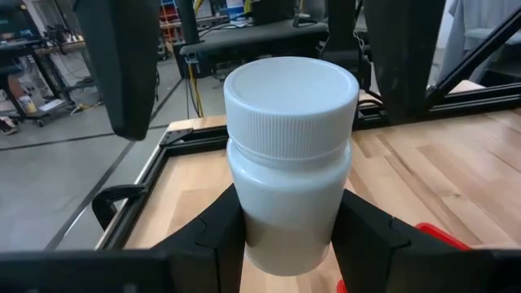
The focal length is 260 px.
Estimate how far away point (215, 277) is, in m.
0.058
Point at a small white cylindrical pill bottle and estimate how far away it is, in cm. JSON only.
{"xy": [290, 155], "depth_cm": 6.2}
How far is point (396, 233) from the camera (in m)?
0.065
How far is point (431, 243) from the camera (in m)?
0.060
